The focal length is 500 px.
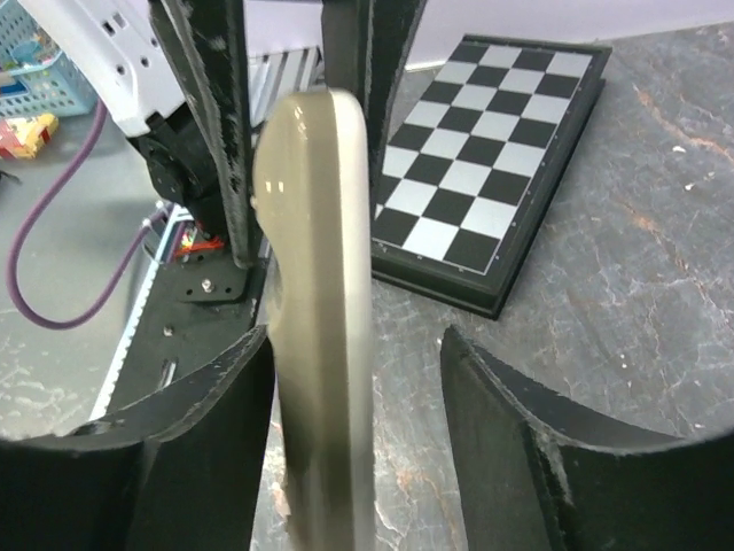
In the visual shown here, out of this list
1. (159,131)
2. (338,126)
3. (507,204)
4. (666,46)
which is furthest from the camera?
(666,46)

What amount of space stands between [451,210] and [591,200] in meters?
0.13

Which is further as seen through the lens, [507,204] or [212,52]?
[507,204]

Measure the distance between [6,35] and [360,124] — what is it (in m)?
0.95

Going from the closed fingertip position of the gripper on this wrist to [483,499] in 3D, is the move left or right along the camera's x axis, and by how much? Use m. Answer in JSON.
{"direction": "right", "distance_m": 0.026}

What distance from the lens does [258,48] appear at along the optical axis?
691 millimetres

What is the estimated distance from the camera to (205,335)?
43.6 cm

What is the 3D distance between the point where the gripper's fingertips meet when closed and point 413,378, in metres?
0.24

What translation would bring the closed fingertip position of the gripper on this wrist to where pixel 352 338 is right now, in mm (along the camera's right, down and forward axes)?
(0, -4, -46)

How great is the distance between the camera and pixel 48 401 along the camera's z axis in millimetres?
430

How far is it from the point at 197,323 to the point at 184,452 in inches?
15.43

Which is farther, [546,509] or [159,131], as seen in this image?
[159,131]

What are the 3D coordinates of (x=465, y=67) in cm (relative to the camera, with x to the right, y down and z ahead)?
(10.3, -22.0, 52.2)

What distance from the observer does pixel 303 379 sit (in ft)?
0.35

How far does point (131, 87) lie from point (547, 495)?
1.270ft

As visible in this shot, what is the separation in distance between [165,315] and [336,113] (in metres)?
0.41

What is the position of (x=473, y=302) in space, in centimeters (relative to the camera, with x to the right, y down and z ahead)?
(8.3, 2.1, 39.0)

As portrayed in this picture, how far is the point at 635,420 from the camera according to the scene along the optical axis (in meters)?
0.33

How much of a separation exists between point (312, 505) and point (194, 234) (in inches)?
16.87

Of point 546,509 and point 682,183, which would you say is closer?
point 546,509

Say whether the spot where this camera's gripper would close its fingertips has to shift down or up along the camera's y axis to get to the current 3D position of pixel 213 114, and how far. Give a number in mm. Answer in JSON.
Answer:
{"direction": "up", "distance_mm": 50}

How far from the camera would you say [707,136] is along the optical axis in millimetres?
453

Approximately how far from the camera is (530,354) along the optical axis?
36.9 cm

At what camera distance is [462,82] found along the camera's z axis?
510 millimetres

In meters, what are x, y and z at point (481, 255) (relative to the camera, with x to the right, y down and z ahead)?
(0.088, -0.016, 0.384)

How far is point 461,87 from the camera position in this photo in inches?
19.90

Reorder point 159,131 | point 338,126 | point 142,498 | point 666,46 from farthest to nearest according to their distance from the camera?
1. point 666,46
2. point 159,131
3. point 338,126
4. point 142,498
